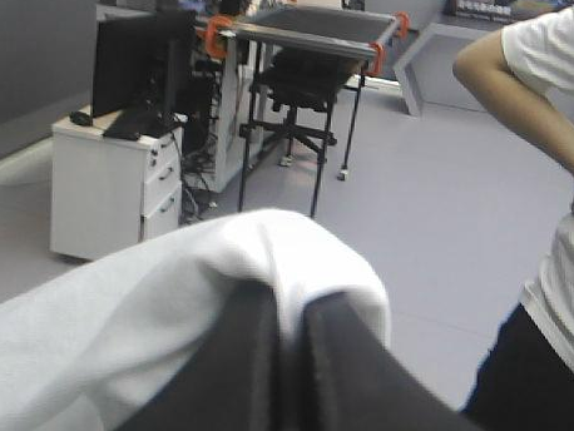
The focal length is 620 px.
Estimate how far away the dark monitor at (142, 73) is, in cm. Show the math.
Real size ≈ 40.1 cm
Edge pixels: (138, 116), (148, 15)
Apparent size = √((148 − 138)² + (116 − 15)²) = 101 px
Distance from the camera = focal length × real size / apparent size = 620 × 40.1 / 101 = 246.2 cm
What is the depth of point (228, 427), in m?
0.067
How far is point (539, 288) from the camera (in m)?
1.023
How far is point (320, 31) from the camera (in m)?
2.650
